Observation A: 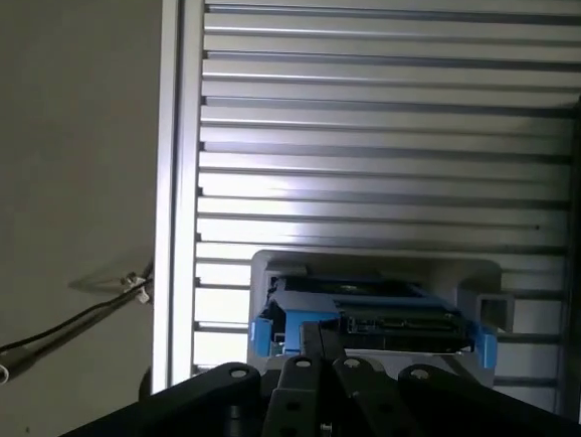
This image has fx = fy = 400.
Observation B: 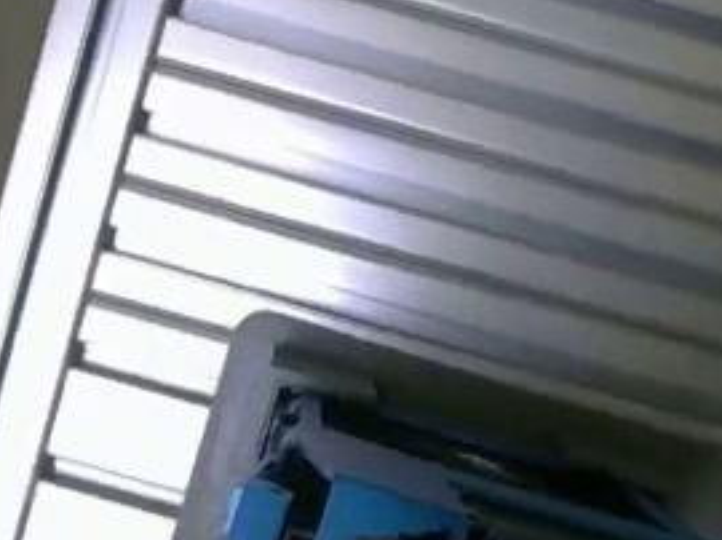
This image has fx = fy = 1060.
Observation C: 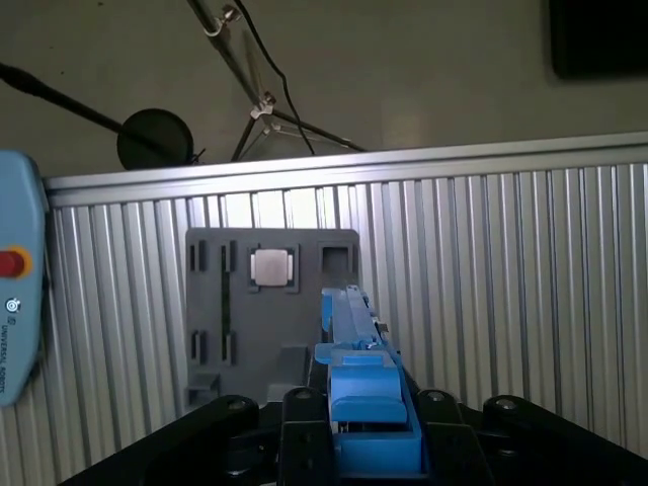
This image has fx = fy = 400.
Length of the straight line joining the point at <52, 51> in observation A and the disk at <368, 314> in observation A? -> 52.7 inches.
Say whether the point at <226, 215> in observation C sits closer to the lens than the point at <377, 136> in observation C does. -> Yep.
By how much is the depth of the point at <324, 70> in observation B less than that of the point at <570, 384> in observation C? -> 5.7 inches.
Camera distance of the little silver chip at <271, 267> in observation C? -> 18.4 inches.
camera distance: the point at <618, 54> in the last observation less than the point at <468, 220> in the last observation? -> Nope.
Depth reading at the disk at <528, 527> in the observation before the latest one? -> 8.1 inches.
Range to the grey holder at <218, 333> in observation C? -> 18.8 inches.
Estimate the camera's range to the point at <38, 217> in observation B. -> 13.7 inches.
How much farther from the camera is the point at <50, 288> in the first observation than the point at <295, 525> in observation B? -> 39.1 inches.
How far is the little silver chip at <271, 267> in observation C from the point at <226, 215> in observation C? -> 3.4 inches.
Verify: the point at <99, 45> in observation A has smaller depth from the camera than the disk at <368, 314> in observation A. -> Nope.
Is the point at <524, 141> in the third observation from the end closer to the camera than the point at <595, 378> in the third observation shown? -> Yep.
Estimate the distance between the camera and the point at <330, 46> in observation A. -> 13.5 inches.
